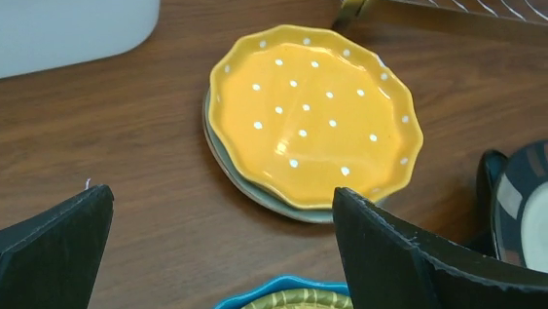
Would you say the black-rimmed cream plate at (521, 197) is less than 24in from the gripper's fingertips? Yes
